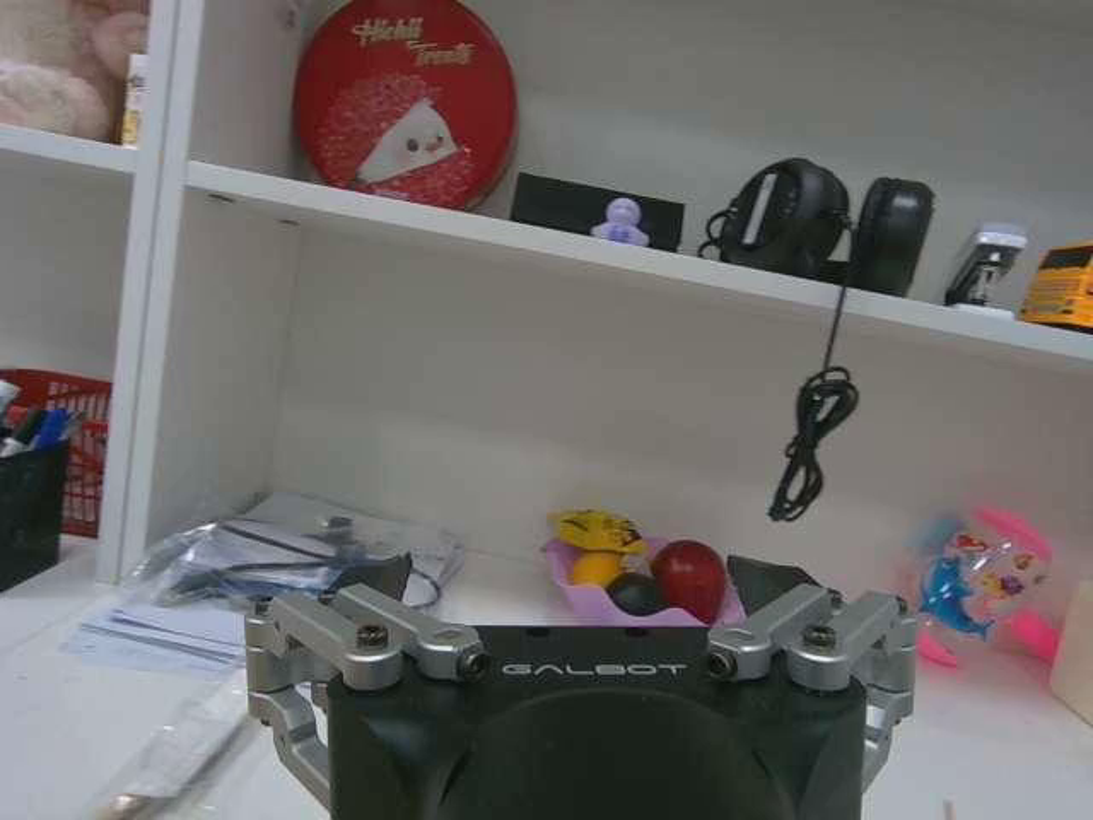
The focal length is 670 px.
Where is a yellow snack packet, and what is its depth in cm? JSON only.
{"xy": [593, 530], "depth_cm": 68.5}
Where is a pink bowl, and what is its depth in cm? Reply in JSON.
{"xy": [590, 598], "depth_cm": 59.8}
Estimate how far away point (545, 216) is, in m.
0.64
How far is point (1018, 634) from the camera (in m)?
0.74
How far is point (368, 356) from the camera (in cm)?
75.9
